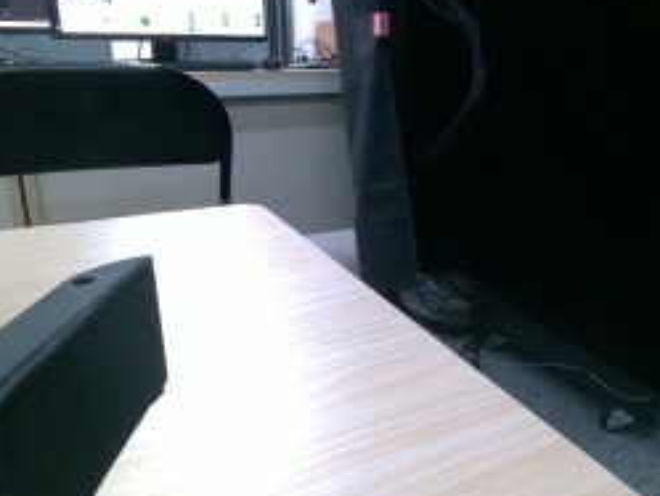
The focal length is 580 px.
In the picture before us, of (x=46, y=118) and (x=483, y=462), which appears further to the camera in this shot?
(x=46, y=118)

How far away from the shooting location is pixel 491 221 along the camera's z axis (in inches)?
51.21

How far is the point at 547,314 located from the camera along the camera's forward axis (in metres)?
1.21

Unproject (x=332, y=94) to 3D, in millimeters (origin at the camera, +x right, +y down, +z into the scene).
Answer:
(10, -429, 1607)

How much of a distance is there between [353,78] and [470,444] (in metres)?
1.11

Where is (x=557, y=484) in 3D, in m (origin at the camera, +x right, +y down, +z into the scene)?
(0.112, 0.116, 0.274)

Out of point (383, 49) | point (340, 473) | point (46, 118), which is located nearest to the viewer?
point (340, 473)

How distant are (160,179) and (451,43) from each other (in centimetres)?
76.0

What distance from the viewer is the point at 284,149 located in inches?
65.27

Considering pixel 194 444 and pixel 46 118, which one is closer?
pixel 194 444

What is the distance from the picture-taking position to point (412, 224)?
4.475 ft

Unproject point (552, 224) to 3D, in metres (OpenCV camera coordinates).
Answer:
(0.460, -0.049, 1.151)

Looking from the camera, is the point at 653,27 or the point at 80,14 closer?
the point at 653,27

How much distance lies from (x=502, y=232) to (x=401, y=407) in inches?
39.85

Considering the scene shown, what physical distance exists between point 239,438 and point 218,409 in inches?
1.26

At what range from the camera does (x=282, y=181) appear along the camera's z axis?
168.5 cm

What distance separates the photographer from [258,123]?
1.61 meters

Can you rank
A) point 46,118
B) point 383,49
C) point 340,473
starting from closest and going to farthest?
point 340,473, point 46,118, point 383,49

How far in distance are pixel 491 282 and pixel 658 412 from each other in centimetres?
45.0

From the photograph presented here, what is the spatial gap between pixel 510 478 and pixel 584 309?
3.090 feet

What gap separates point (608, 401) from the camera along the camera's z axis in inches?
48.86

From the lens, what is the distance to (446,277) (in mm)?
1533

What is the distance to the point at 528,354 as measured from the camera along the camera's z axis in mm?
1441
